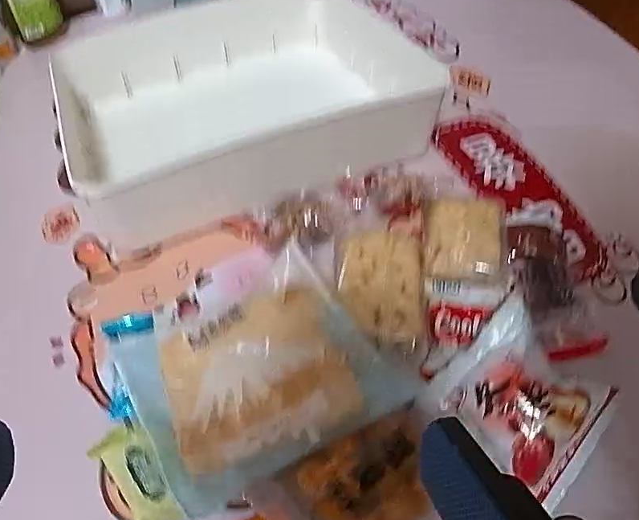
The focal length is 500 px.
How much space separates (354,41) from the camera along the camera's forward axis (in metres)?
0.492

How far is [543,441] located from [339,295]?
16.2cm

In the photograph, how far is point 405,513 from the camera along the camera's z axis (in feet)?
0.775

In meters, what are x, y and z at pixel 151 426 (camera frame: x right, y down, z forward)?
(-0.093, 0.095, 0.259)

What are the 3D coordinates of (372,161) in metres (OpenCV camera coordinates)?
(0.047, -0.083, 0.413)

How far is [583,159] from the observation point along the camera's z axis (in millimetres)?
464

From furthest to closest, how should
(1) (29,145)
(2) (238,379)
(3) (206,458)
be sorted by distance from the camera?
(1) (29,145), (2) (238,379), (3) (206,458)

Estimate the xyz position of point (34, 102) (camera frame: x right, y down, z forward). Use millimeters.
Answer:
(-335, -198, 504)

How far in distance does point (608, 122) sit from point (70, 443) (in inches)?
25.08

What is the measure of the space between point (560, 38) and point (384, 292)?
1.872ft

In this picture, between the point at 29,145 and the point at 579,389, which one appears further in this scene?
the point at 29,145

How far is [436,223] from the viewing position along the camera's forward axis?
1.203ft

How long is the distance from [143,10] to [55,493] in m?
0.632

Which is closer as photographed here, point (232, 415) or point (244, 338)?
point (232, 415)

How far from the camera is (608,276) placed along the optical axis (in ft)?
1.235

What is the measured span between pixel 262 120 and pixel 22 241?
0.837 feet

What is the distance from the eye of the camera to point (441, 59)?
1.835ft

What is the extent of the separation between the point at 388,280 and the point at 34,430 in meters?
0.261

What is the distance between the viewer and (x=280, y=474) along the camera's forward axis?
24.8 centimetres

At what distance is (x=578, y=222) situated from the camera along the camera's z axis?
16.17 inches

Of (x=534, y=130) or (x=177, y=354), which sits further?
(x=534, y=130)

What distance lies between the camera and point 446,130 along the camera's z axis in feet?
1.552

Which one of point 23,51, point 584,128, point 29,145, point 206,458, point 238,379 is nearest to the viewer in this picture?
point 206,458
